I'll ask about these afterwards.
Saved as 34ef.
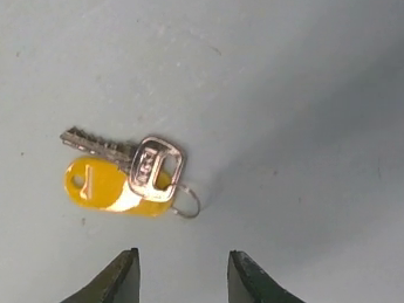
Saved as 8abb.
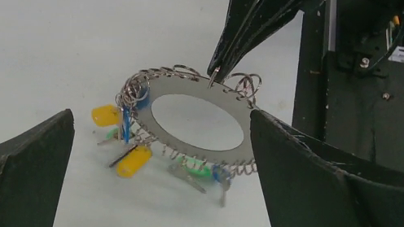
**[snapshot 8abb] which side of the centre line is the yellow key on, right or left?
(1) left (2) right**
(1) left

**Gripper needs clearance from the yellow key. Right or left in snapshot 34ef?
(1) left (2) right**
(2) right

